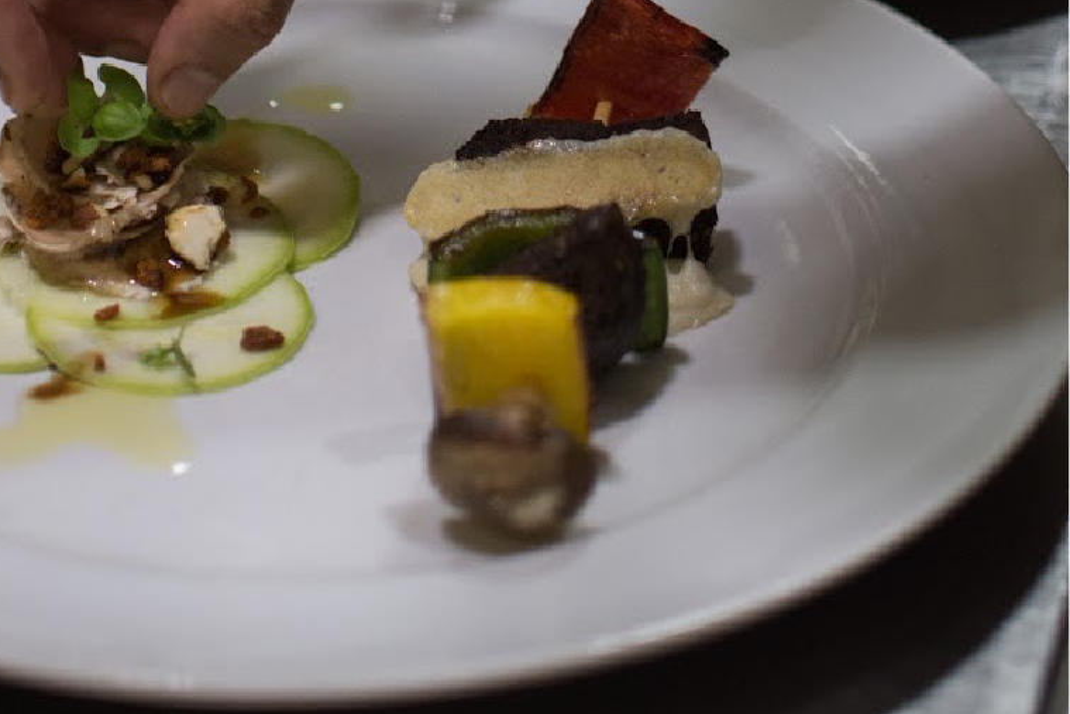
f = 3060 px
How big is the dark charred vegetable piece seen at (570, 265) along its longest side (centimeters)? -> 4.3
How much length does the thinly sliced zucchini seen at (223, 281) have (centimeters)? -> 6.0
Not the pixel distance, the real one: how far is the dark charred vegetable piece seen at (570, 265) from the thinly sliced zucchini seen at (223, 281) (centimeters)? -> 9.1
